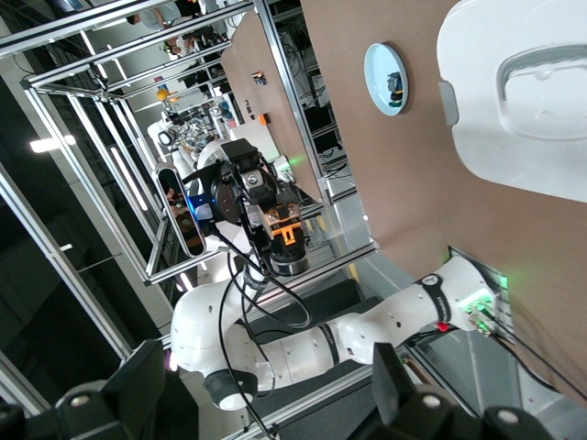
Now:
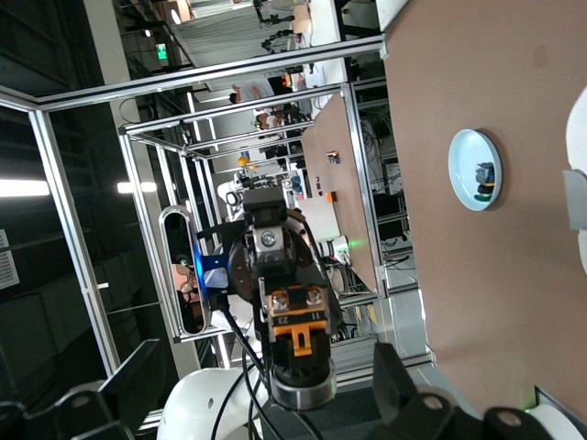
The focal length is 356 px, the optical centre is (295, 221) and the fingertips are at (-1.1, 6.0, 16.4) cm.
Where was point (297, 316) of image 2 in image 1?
[284, 222]
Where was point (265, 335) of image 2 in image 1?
[261, 239]
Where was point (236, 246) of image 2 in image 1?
[218, 186]
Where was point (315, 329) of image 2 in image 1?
[295, 228]
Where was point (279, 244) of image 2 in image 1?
[260, 181]
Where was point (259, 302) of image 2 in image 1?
[247, 221]
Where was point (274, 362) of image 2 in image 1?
[273, 252]
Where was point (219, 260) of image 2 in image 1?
[203, 198]
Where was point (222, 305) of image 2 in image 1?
[214, 231]
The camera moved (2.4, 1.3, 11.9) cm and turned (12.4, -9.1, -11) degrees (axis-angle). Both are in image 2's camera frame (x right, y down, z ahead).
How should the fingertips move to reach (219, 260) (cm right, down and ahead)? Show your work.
In image 1: (203, 198)
Lens distortion: small
With the camera's turn undone = (203, 198) rotated by (-12.4, 9.1, 11) degrees = (260, 263)
Disparity in x = 260 - 219 = 41 px
Pixels from centre = 260 - 295 = -35 px
Depth = (focal length × move right - pixels from centre × move ahead) / disparity = (356 × 2.4 - (-35) × 11.9) / 41 = (854.4 - (-416.5)) / 41 = 1270.9 / 41 = 31.0 cm
Right of the camera = (x - centre x) × depth / focal length = (219 - 295) × 31.0 / 356 = -6.6 cm
Down from the camera = (y - centre y) × depth / focal length = (260 - 221) × 31.0 / 356 = 3.4 cm
Offset = (right, down, depth) - fingertips = (-6.6, 3.4, 31.0) - (-1.1, 6.0, 16.4) = (-5.5, -2.6, 14.6) cm
Between the fingers? no
